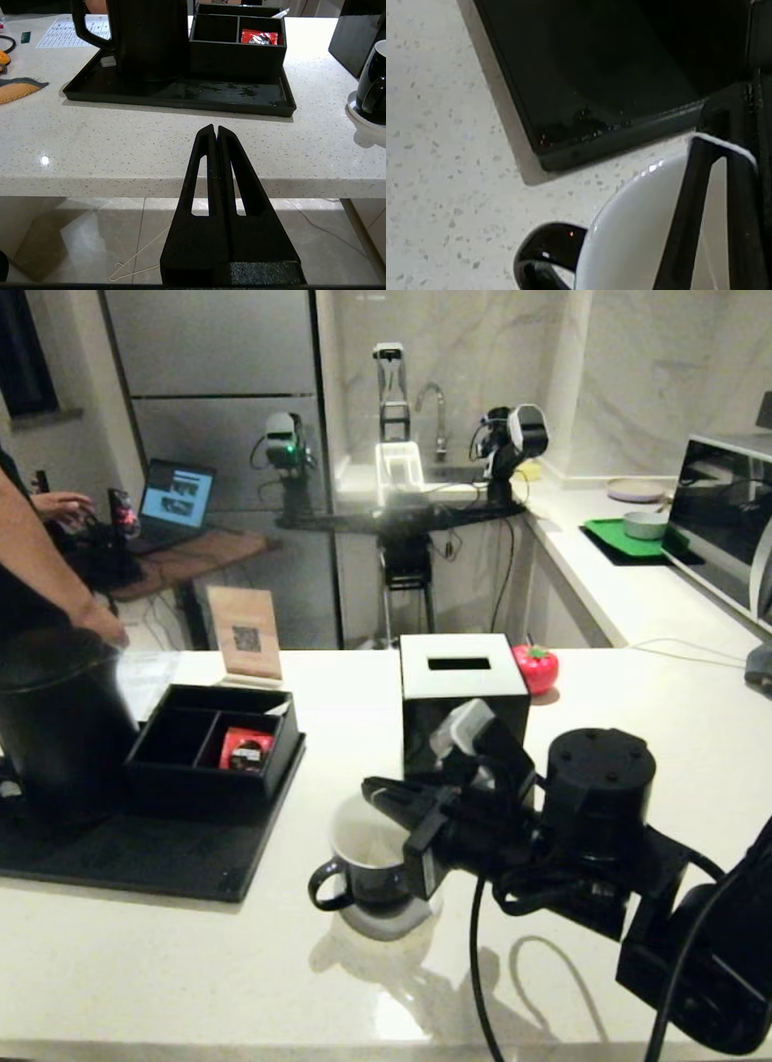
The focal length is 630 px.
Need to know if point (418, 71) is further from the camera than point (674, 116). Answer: Yes.
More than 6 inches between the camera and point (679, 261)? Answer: No.
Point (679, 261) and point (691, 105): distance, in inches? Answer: ~8.8 inches.
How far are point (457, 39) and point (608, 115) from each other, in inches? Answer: ~4.7 inches.
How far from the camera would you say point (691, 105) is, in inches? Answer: ~12.0 inches.
